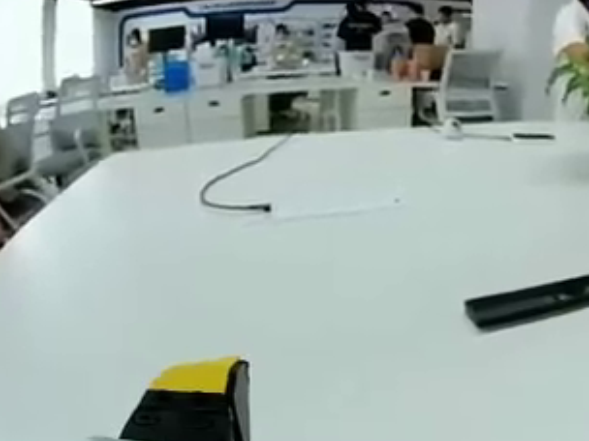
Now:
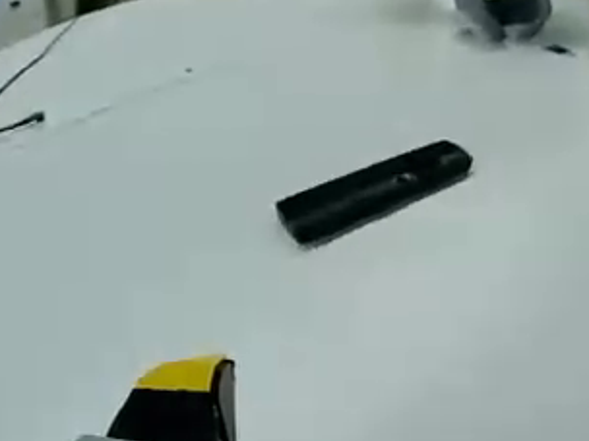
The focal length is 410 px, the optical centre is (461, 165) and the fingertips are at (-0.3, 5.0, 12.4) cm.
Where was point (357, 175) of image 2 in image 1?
[525, 291]
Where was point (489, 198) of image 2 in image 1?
out of view
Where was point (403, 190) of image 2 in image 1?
[557, 305]
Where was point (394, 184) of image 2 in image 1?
[551, 300]
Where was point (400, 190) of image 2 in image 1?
[554, 304]
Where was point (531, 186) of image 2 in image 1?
out of view
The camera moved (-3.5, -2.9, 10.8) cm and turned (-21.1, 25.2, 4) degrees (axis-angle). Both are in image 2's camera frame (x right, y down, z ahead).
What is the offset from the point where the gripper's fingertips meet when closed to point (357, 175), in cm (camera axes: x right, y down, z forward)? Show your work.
Match in image 1: (525, 291)
Lens distortion: too large to triangulate
Depth ≈ 28.1 cm
Right of the camera ≈ -7.3 cm
Down from the camera ≈ 0.7 cm
From the fingertips = (right, down, depth) - fingertips = (-7.3, 0.7, 28.1) - (-0.3, 5.0, 12.4) = (-7.0, -4.3, 15.7) cm
Between the fingers? no
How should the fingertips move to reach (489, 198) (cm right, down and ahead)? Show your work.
Match in image 1: out of view, so can't triangulate
Depth ≈ 30.5 cm
Right of the camera = (x - centre x) × depth / focal length = (489 - 461) × 30.5 / 410 = 2.1 cm
Down from the camera = (y - centre y) × depth / focal length = (198 - 165) × 30.5 / 410 = 2.5 cm
From the fingertips = (right, down, depth) - fingertips = (2.1, 2.5, 30.5) - (-0.3, 5.0, 12.4) = (2.4, -2.5, 18.1) cm
Between the fingers? no
